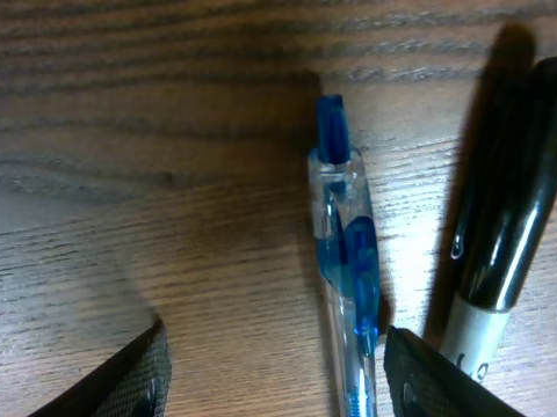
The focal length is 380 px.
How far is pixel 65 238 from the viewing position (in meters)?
0.082

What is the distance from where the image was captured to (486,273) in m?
0.079

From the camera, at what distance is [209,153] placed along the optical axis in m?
0.075

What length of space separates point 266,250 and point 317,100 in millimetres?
36

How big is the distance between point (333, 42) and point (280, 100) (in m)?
0.014

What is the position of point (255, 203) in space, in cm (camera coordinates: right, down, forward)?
(-0.5, -0.1, 8.1)

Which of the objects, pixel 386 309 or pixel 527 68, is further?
pixel 386 309

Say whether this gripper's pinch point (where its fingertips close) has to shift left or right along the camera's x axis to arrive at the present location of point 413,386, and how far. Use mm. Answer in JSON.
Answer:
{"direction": "right", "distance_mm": 27}

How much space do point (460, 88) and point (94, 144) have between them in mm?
72

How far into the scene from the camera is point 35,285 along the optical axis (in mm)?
87

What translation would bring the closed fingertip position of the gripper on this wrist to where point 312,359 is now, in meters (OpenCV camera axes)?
(0.009, 0.007, 0.007)

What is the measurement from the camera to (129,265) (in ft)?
0.282

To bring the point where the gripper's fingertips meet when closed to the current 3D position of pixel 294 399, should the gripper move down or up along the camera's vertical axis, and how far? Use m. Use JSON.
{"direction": "down", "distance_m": 0.021}

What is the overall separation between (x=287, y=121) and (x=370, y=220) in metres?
0.025

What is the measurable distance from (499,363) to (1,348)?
0.442 ft

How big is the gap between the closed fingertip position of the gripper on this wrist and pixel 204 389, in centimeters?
2.8

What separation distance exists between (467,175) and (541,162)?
1.5 cm

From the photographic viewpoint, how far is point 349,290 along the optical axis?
0.239 feet

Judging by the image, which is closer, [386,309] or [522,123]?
[522,123]

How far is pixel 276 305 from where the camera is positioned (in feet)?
0.306

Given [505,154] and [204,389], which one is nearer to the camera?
[505,154]

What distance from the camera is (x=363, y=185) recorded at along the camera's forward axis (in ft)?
0.230

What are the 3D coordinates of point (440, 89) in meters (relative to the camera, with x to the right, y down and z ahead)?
(0.031, -0.023, 0.072)

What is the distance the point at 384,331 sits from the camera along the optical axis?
99 millimetres

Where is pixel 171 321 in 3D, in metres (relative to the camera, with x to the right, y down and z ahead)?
(-0.027, 0.028, 0.094)
